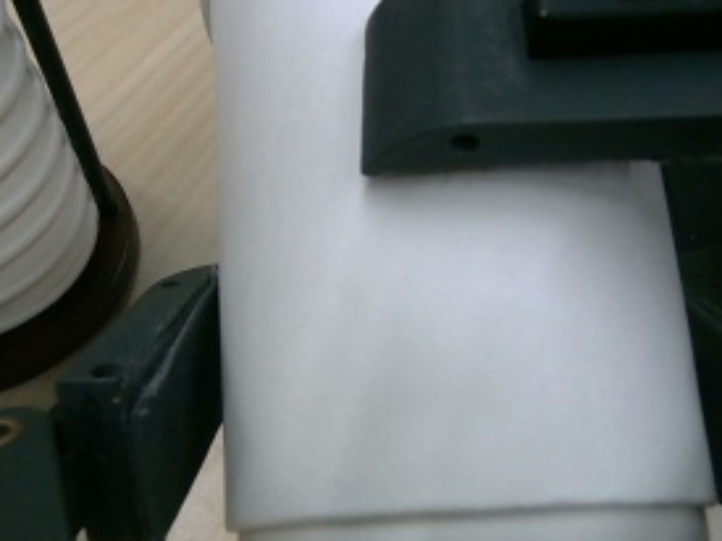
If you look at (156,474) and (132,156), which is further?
(132,156)

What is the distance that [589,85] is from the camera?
0.197 ft

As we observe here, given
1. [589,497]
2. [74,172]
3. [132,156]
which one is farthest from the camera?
[132,156]

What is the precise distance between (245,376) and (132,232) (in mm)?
166

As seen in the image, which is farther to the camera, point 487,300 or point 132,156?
point 132,156

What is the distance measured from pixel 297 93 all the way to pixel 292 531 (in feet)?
0.167

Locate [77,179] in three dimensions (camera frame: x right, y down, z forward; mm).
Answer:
(-93, -30, 191)

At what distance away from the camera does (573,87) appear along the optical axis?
0.060 metres

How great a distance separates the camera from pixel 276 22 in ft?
0.245

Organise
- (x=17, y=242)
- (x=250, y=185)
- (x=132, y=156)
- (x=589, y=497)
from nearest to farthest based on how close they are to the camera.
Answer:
(x=589, y=497) → (x=250, y=185) → (x=17, y=242) → (x=132, y=156)

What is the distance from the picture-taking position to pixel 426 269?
61 mm

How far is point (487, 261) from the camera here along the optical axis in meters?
0.060

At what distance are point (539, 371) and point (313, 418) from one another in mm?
24

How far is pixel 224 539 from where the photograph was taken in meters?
0.170

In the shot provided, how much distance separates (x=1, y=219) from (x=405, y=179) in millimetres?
138

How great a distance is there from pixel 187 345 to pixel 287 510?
2.9cm

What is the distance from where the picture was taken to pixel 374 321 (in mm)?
62

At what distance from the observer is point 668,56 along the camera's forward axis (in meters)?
0.060

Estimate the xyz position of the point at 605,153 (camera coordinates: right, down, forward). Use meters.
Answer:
(0.026, -0.013, 0.060)

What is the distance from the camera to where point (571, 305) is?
0.059 meters

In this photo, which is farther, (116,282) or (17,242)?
(116,282)

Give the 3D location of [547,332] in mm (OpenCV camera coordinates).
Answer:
(19, 6, 58)
